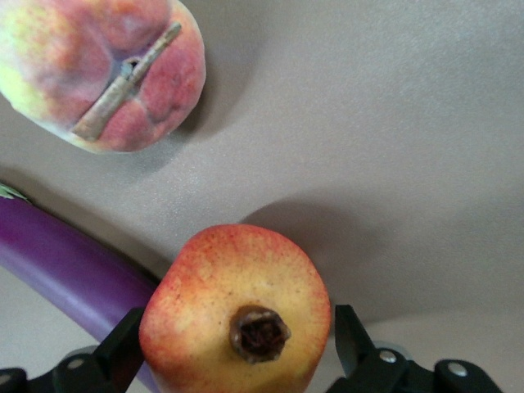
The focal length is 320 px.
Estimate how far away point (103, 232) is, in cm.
18.9
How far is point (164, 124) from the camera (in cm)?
13.6
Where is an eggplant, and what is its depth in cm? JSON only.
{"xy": [86, 278], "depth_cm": 15.7}
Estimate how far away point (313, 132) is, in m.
0.150
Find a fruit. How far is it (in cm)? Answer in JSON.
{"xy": [214, 332], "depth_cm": 9.8}
